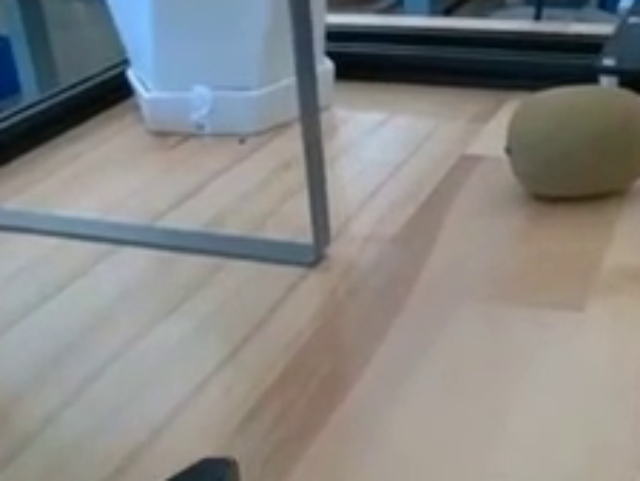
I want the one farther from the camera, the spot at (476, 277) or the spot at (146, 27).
spot at (146, 27)
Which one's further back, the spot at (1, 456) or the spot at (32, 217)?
spot at (32, 217)
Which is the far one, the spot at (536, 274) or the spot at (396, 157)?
spot at (396, 157)
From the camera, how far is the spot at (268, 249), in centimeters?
40.9
